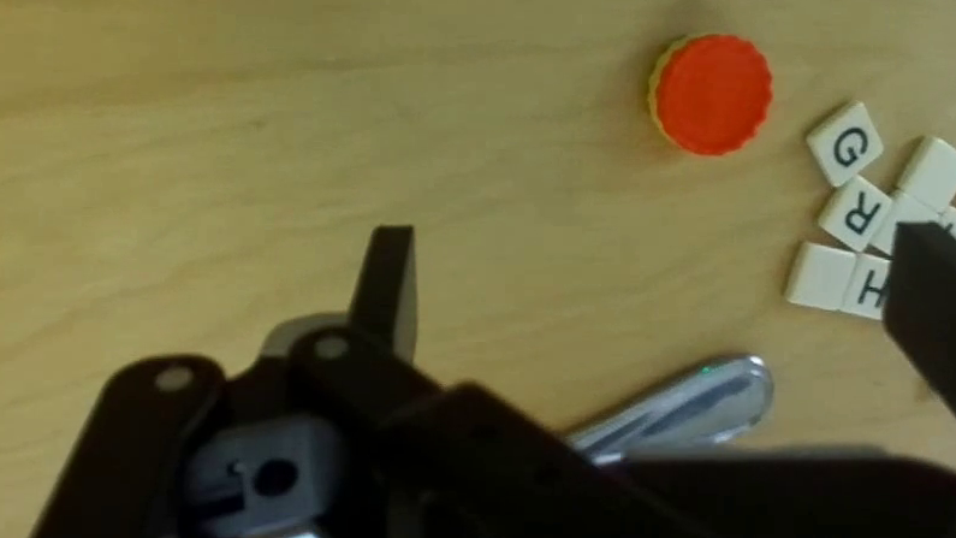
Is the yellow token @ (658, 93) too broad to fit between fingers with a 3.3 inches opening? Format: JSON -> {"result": false}
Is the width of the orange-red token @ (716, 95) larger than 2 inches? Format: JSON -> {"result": false}
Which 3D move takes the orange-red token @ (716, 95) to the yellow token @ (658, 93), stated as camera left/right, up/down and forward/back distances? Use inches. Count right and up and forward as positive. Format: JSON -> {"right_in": -0.6, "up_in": 0.0, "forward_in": -0.1}
